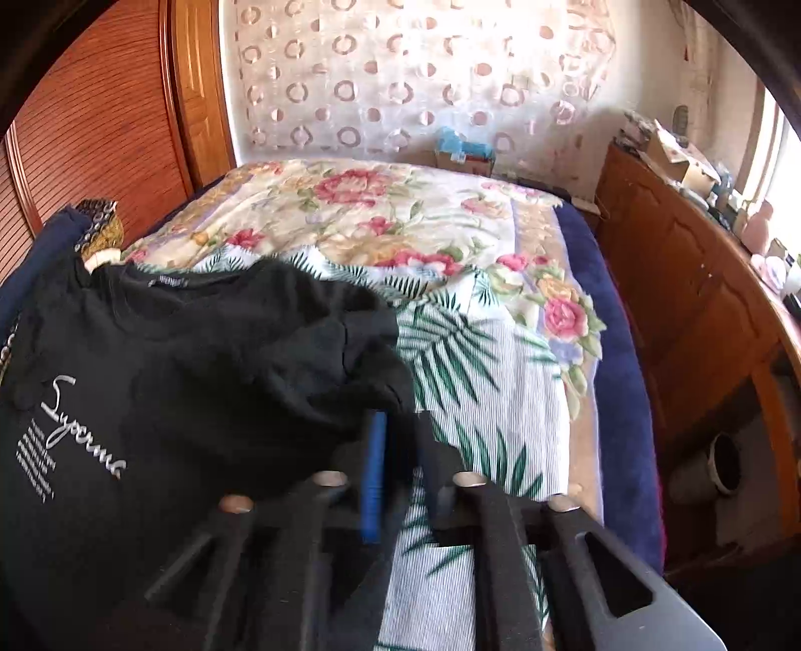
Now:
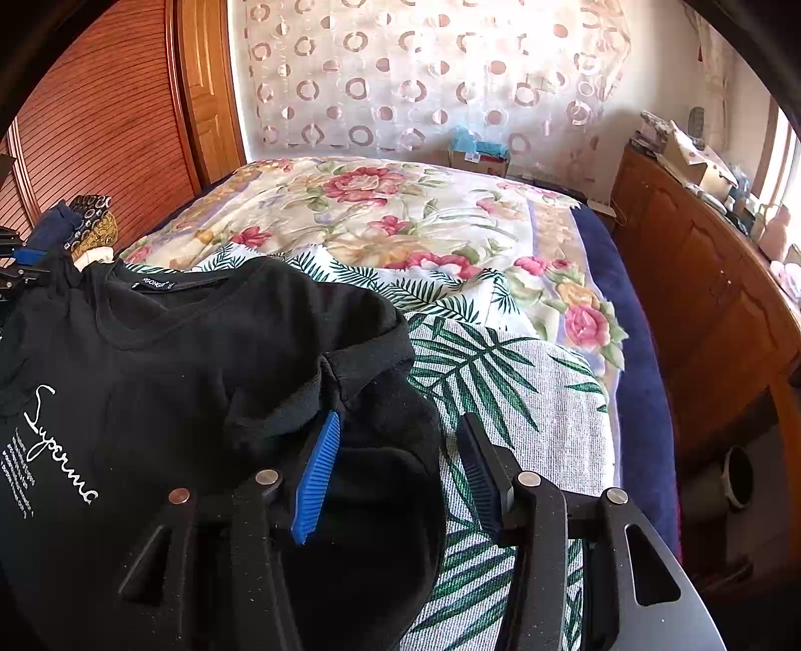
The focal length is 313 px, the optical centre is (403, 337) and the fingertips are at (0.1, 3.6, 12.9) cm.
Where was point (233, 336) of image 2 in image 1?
[248, 325]
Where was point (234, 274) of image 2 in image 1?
[243, 272]
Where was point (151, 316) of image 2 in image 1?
[171, 309]
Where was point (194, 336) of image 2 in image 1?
[213, 325]
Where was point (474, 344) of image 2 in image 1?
[448, 326]
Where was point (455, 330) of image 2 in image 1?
[432, 316]
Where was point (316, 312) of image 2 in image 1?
[320, 305]
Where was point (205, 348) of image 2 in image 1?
[223, 336]
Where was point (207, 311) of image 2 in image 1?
[221, 304]
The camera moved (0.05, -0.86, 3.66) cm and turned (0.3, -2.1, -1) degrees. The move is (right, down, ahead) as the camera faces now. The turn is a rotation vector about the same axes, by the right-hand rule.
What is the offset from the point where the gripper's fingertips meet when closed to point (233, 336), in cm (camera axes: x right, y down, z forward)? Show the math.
Match in image 1: (248, 325)
Lens distortion: too large to triangulate
Depth by eye: about 14.3 cm
Right of the camera: about -8.8 cm
Down from the camera: about 0.0 cm
From the fingertips = (right, down, depth) - fingertips = (-8.8, 0.0, 14.3) - (0.1, 3.6, 12.9) = (-8.9, -3.6, 1.4) cm
Between the fingers? no
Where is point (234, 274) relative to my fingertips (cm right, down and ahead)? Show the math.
Match in image 1: (243, 272)
Lens distortion: too large to triangulate
Depth by eye: about 17.5 cm
Right of the camera: about -10.8 cm
Down from the camera: about -4.0 cm
From the fingertips = (right, down, depth) - fingertips = (-10.8, -4.0, 17.5) - (0.1, 3.6, 12.9) = (-10.9, -7.6, 4.6) cm
Between the fingers? no
